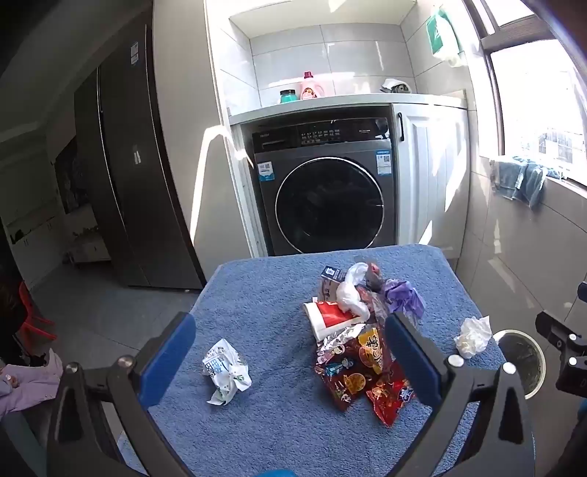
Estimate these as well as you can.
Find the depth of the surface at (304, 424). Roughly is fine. 21 cm.
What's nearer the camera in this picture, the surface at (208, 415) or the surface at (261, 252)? The surface at (208, 415).
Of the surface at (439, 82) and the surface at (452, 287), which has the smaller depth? The surface at (452, 287).
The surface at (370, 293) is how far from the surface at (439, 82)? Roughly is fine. 131 cm.
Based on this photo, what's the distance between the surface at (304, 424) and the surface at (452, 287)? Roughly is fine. 37 cm.
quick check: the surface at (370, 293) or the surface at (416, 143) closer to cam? The surface at (370, 293).
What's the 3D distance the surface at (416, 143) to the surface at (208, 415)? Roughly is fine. 111 cm.
